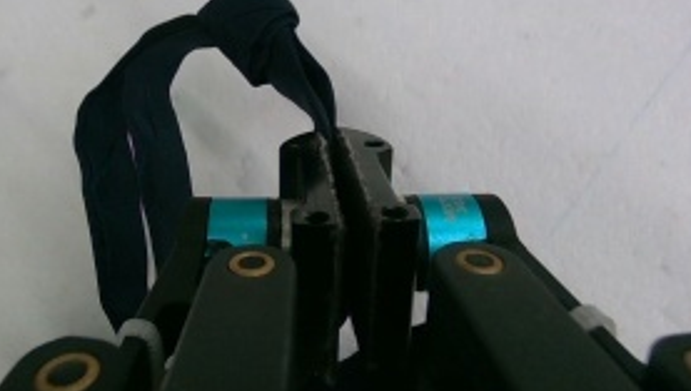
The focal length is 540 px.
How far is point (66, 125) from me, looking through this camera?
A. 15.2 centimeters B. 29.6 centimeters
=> A.
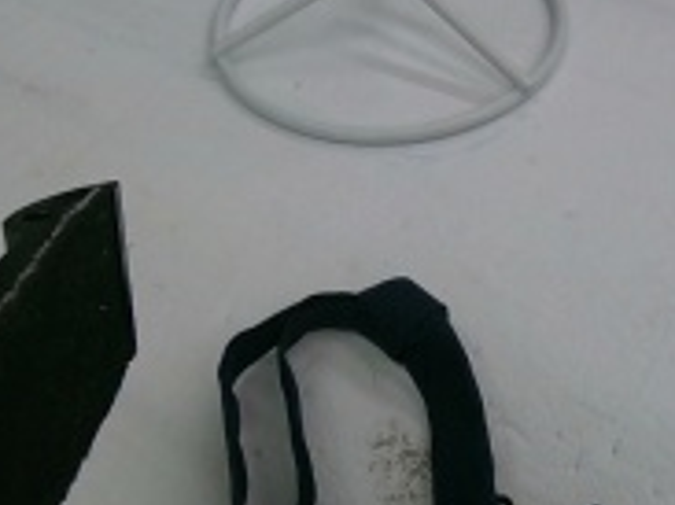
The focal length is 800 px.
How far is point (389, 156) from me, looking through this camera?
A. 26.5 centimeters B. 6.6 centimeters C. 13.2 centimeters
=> A.
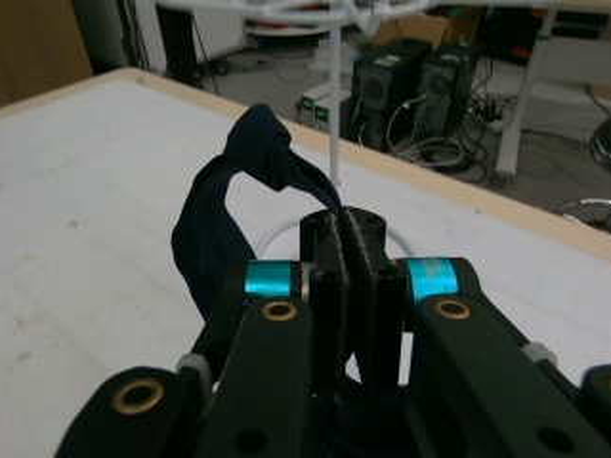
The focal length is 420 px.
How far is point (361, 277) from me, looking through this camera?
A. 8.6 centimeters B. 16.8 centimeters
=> A.
